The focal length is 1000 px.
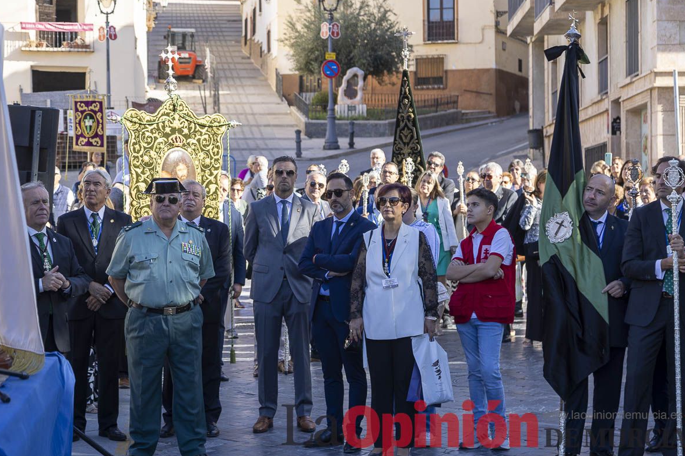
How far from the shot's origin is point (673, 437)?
6.94 m

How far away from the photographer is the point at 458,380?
388 inches

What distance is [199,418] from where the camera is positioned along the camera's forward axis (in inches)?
281

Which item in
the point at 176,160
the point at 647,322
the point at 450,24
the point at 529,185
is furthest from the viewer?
the point at 450,24

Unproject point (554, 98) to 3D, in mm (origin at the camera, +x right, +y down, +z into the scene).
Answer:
(6125, -3753, 28849)

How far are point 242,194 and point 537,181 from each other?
564 centimetres

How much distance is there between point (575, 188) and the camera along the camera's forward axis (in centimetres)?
702

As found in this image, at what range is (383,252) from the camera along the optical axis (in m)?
7.15

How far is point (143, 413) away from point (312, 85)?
40.0 meters

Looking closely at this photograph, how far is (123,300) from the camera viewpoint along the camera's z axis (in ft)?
23.7

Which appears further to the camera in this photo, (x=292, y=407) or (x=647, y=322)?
(x=292, y=407)

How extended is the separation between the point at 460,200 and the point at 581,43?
1393cm

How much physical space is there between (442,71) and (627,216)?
3620 cm

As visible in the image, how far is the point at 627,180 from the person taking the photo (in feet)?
41.6

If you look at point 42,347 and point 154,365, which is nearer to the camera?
point 42,347

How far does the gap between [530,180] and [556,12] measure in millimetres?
11216

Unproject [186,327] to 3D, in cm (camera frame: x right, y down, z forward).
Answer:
(-110, 70, 708)

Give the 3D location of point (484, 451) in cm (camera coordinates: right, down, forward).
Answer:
(104, 163, 730)

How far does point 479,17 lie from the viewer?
4704 cm

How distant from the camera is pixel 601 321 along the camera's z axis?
6.87m

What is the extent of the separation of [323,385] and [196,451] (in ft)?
10.2

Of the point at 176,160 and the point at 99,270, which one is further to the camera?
the point at 176,160

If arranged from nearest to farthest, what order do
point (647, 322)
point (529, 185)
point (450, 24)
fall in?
point (647, 322)
point (529, 185)
point (450, 24)
